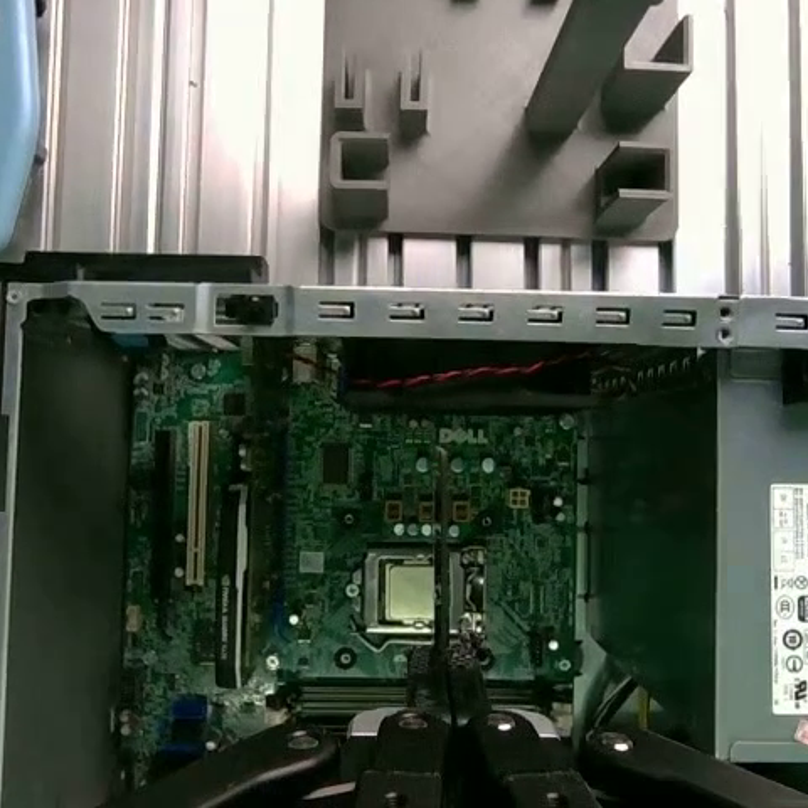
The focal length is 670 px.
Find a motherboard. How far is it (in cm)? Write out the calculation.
Pixel: (290, 512)
Opposite edges: (126, 563), (575, 566)
Size in the image = sqrt((575 - 126)^2 + (566 - 563)^2) = 449 px
True size ≈ 24.5 cm
Distance from the camera = focal length * true size / size in the image = 670 * 24.5 / 449 = 36.6 cm
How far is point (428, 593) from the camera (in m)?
0.357
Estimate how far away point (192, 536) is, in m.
0.346
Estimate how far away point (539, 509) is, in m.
0.367
